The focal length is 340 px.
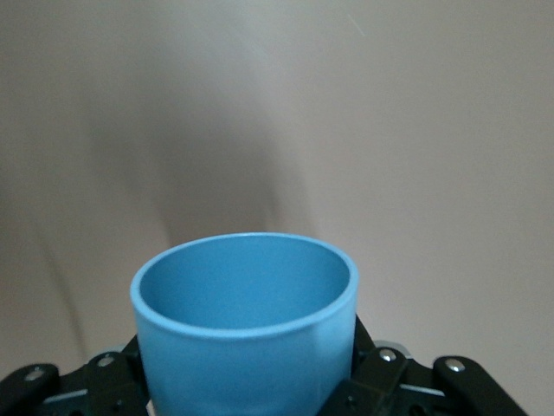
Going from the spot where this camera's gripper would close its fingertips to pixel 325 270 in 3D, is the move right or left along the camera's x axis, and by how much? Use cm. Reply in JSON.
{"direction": "right", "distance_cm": 3.0}

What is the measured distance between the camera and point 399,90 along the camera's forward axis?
0.249m

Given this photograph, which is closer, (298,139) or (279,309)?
(279,309)

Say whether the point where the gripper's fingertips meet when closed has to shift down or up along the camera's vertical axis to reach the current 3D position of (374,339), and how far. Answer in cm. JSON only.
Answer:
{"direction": "down", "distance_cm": 3.3}

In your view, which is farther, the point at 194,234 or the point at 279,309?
the point at 194,234

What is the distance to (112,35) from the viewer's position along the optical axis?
0.236 m

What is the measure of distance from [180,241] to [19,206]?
0.116 meters

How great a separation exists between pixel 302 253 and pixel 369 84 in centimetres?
16.2

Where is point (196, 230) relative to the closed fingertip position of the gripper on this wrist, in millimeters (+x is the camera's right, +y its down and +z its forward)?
(-48, -45, 73)

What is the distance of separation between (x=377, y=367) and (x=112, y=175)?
21.2cm

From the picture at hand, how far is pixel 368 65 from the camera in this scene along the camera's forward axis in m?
0.248

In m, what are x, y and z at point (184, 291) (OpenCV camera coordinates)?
(-0.039, 0.034, 0.137)

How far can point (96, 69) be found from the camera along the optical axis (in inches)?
9.37

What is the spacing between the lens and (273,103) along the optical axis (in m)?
0.244

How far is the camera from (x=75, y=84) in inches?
9.36

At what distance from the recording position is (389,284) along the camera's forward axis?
0.789ft

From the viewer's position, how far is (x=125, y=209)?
0.236 metres

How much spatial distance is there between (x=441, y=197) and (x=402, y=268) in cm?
6.0

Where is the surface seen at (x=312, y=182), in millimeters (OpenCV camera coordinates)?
(24, -19, 242)

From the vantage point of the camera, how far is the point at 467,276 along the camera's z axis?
9.58 inches

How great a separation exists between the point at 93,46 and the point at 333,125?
7.11 inches

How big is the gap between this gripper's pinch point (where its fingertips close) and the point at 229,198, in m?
0.104

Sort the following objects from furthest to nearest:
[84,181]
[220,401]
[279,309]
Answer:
1. [84,181]
2. [279,309]
3. [220,401]

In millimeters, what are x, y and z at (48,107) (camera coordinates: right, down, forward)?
(-164, -73, 237)

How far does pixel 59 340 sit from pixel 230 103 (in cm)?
20.4

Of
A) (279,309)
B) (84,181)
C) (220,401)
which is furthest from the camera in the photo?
(84,181)
